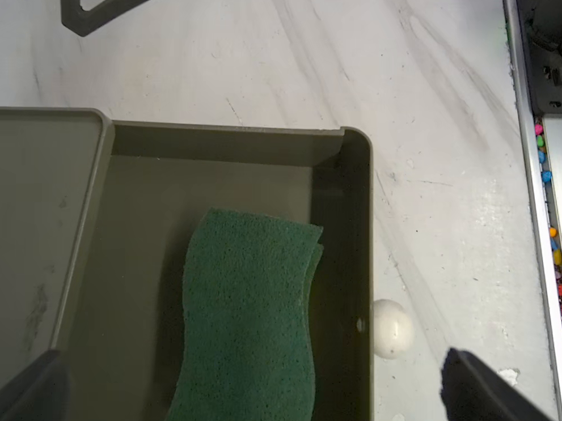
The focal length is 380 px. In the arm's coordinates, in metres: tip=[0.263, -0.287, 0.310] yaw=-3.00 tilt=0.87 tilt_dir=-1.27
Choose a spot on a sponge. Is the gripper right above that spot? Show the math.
Sponge: pixel (245, 391)
Spot straight below the gripper: (300, 347)
Error right in the picture: about -0.027 m
Error up in the picture: about -0.018 m
Picture right, in the arm's axes = (cos(yaw), sin(yaw)) = (cos(-3.00), sin(-3.00)) = (-0.990, -0.141)
Picture up, in the arm's axes = (-sin(yaw), cos(yaw)) = (0.141, -0.990)
Move = error right * picture right + error up * picture up = -0.027 * (-0.990, -0.141) + (-0.018) * (0.141, -0.990) = (0.024, 0.022) m
Goal = tip + move = (0.263, -0.287) + (0.024, 0.022) = (0.287, -0.265) m
Length of the move = sqrt(0.024^2 + 0.022^2) = 0.033 m
Lined up (within 0.02 m)? 0.033 >= 0.02, so no
